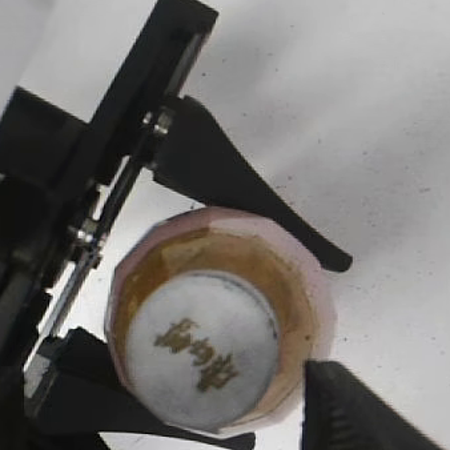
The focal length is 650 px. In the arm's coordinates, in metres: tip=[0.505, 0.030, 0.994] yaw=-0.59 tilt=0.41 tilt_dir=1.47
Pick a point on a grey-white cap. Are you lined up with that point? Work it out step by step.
Grey-white cap: at (203, 349)
Where the gripper would land: (169, 409)
Error right in the picture ≈ 0.006 m
Error up in the picture ≈ 0.011 m
Picture right, in the arm's axes = (cos(yaw), sin(yaw)) = (cos(-0.59), sin(-0.59)) = (0.831, -0.556)
Picture up, in the arm's axes = (-sin(yaw), cos(yaw)) = (0.556, 0.831)
Move = error right × picture right + error up × picture up = 0.006 × (0.831, -0.556) + 0.011 × (0.556, 0.831) = (0.011, 0.006) m
New position = tip + move = (0.505, 0.030) + (0.011, 0.006) = (0.516, 0.036) m
Length of the move = √(0.011² + 0.006²) = 0.013 m
Lined up (within 0.02 m)? 0.013 < 0.02, so yes
